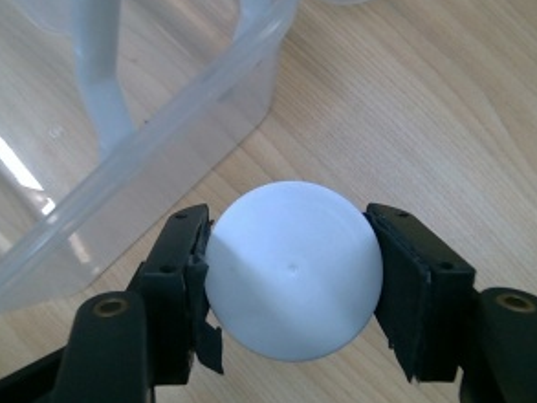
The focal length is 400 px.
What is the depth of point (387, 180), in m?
0.214
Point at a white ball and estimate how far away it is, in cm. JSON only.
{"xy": [294, 257], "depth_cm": 8.8}
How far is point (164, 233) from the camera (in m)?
0.090
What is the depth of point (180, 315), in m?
0.074
